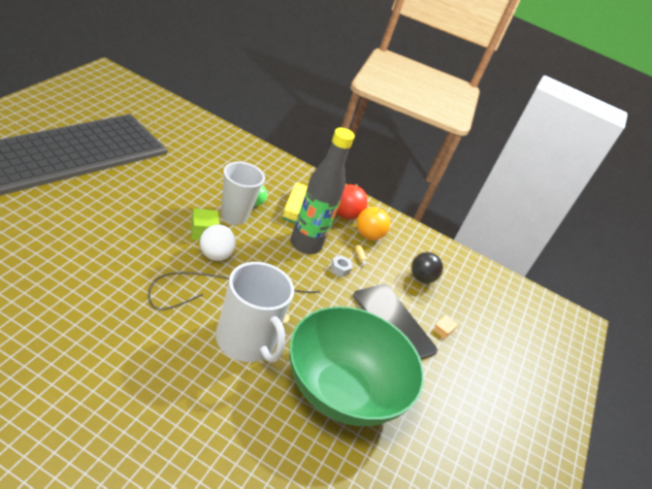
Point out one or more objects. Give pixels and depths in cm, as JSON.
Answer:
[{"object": "nut", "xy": [341, 266], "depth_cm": 110.0}, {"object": "mug", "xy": [251, 323], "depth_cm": 86.2}, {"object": "bottle", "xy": [322, 197], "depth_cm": 104.7}, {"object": "bowl", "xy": [355, 366], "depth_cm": 95.9}]

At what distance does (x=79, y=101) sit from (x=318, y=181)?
568 millimetres

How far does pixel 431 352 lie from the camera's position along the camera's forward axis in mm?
1020

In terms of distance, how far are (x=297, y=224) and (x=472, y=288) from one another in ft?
1.129

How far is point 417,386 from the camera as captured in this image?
0.893 m

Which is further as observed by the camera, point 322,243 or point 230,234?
point 322,243

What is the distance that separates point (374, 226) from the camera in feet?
3.832

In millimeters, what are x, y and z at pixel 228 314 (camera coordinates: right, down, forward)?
(-133, 96, 877)

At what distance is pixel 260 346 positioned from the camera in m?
0.898

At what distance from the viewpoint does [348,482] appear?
0.818 m

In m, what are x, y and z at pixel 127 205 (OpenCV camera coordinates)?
(-0.337, -0.067, 1.089)

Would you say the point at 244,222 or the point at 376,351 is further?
the point at 244,222

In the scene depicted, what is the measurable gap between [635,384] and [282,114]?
1762 millimetres

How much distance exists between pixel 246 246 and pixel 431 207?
1667 mm

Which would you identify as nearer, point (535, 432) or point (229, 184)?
point (535, 432)

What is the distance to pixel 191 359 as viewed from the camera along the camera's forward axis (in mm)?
890

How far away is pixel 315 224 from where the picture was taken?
3.553 feet

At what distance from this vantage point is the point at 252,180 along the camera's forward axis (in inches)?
44.38
